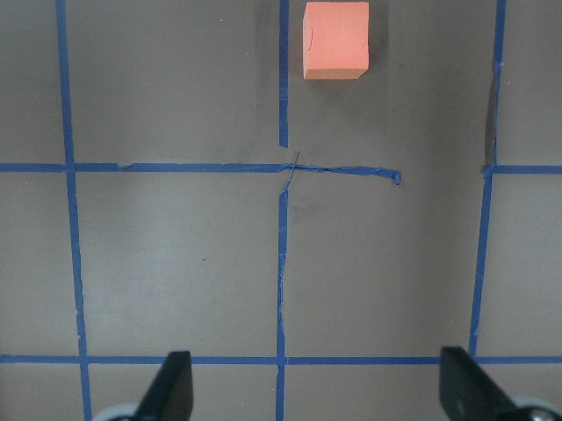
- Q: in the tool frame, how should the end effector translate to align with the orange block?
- right: 1.4 in, up: 8.3 in
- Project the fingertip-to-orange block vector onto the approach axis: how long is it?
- 9.8 in
